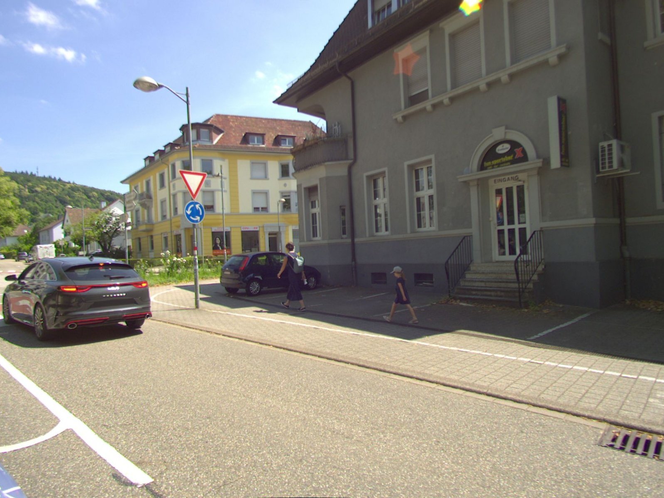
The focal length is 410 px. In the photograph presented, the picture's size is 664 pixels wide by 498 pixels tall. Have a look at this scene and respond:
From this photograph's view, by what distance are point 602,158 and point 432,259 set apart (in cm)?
504

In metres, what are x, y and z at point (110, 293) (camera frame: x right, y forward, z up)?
(-3.65, 6.60, -0.71)

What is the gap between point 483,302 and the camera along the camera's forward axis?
1063 cm

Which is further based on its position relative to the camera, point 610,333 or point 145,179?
point 145,179

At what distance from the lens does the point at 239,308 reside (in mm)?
11046

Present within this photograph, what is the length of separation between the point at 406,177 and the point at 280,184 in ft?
100

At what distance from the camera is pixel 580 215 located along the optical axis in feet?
32.6

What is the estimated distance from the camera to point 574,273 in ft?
32.8

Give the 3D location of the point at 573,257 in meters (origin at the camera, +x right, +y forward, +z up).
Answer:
(5.63, 10.07, -0.20)

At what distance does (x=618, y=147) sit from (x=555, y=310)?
3679mm

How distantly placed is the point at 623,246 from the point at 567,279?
1.77 meters

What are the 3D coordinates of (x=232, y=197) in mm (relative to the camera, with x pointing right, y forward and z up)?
(-10043, 40884, 5026)

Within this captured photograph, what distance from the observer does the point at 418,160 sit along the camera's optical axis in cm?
1349

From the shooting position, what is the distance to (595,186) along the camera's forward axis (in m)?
9.80

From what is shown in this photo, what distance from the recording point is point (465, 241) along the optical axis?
12.1 metres

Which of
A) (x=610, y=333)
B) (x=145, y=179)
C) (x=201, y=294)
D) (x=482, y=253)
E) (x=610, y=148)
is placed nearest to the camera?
(x=610, y=333)

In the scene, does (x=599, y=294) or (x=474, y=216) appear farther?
(x=474, y=216)

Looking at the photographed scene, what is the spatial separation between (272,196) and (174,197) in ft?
32.3

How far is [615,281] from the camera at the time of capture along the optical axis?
9979mm

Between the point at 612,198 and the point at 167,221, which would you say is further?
the point at 167,221

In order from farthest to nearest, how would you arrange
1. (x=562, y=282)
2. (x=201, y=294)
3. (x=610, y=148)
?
(x=201, y=294) → (x=562, y=282) → (x=610, y=148)

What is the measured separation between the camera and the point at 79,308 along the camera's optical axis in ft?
20.5

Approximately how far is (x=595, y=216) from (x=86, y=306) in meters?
10.4
